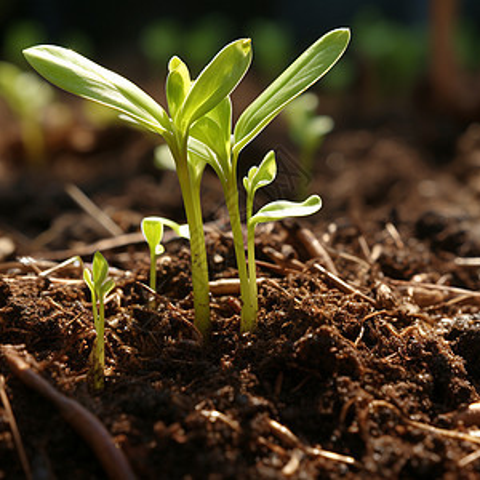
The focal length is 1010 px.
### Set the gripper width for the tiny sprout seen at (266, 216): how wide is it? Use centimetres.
Just about 1.6 cm.

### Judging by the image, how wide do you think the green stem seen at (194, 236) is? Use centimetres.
The green stem seen at (194, 236): about 0.3 cm.

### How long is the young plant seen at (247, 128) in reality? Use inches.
Around 2.8 in, longest side.

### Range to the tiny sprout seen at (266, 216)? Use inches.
About 9.1 in.

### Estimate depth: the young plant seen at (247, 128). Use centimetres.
It's about 23.4 cm away.

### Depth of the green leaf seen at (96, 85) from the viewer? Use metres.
0.222 m or so.

